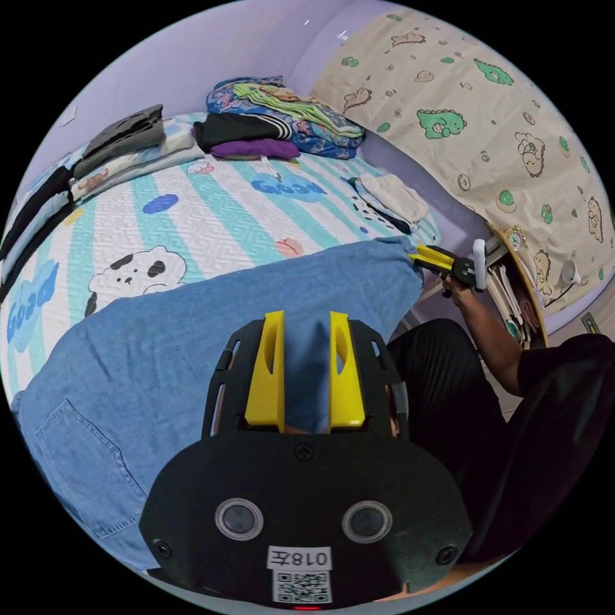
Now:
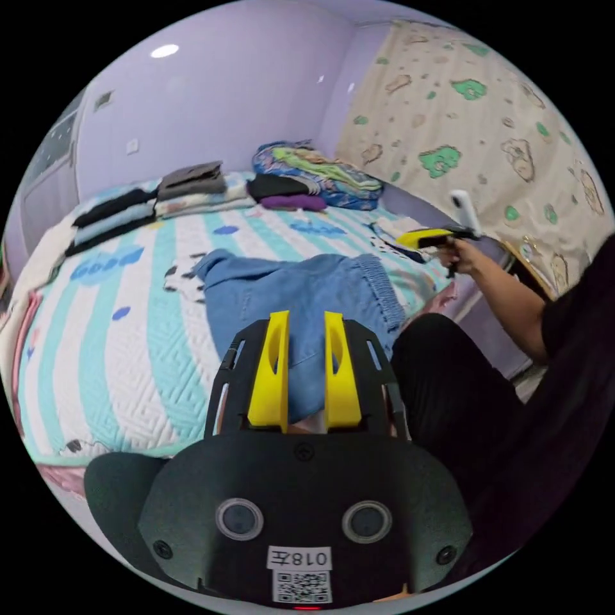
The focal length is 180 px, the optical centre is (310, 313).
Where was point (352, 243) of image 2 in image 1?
[333, 209]
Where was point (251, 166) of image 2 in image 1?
[204, 105]
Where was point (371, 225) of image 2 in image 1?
[351, 180]
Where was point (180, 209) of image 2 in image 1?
[102, 181]
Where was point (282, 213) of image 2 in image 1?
[240, 165]
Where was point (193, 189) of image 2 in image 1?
[119, 149]
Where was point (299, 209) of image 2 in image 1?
[263, 158]
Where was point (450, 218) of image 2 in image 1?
[439, 185]
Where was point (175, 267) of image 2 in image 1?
[96, 293]
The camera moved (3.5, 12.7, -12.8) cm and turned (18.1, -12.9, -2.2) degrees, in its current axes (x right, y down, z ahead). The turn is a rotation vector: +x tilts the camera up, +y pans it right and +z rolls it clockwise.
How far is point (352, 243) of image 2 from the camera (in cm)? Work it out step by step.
Same point in image 1: (333, 209)
Lens distortion: too large to triangulate
Depth ≈ 67.1 cm
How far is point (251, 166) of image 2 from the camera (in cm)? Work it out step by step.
Same point in image 1: (204, 105)
Lens distortion: too large to triangulate
Depth ≈ 131.3 cm
